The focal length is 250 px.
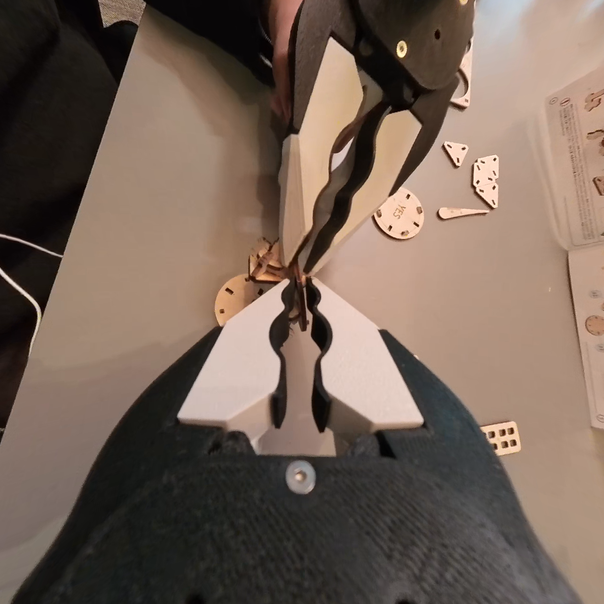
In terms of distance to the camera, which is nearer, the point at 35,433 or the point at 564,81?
the point at 35,433

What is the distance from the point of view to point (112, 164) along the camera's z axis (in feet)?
0.638

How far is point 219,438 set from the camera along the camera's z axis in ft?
0.199

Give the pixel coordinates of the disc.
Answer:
(302, 307)

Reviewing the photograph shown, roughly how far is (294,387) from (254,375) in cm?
12.8

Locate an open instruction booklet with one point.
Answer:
[581, 183]

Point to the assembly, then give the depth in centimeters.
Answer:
[265,268], 14.3 centimeters

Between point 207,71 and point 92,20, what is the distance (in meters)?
0.178

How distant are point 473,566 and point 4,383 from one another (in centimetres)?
32.8

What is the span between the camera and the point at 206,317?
191 mm

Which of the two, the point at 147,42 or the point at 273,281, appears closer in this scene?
the point at 273,281

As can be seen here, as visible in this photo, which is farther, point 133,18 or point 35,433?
point 133,18

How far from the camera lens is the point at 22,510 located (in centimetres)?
15.0

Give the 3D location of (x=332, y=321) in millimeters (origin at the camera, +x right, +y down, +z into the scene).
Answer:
(12, 8, 98)

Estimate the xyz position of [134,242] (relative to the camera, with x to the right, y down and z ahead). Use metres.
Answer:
(-0.125, -0.045, 0.189)

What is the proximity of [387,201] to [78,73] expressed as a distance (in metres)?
0.273

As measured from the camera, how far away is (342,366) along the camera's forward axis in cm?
7.9

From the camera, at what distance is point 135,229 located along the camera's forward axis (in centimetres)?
19.0

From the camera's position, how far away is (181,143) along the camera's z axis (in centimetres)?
20.9

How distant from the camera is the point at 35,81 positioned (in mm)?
178
